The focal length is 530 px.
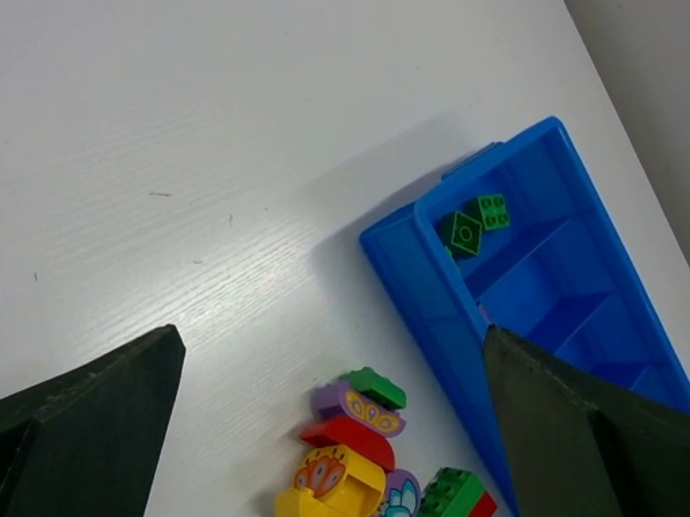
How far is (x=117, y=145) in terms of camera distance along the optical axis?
1.154ft

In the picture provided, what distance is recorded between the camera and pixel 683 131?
0.659 m

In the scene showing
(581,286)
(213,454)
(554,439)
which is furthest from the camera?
(581,286)

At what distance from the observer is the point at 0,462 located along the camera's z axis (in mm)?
74

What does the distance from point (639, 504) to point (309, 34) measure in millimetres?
444

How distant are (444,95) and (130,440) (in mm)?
468

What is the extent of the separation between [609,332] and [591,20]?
0.414 meters

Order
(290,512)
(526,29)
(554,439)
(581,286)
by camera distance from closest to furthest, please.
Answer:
(554,439), (290,512), (581,286), (526,29)

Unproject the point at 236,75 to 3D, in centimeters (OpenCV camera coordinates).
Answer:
(-8.2, -13.9, 40.6)

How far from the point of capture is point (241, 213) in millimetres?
386

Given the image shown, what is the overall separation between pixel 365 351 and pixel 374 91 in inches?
8.94

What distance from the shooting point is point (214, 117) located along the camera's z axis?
390mm

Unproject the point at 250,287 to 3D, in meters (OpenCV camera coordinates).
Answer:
(-0.067, 0.021, 0.379)

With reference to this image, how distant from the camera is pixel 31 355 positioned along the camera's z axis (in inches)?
11.98

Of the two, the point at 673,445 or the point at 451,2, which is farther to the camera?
the point at 451,2

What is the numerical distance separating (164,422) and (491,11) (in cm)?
57.6

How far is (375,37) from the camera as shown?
48.4cm

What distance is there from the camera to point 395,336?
433 millimetres

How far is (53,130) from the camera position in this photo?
0.333 metres

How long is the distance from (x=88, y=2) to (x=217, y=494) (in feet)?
1.108

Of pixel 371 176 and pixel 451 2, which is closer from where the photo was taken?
pixel 371 176

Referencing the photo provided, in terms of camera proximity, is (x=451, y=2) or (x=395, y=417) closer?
(x=395, y=417)

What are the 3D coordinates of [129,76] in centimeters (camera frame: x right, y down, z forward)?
(-14.7, -12.4, 36.4)
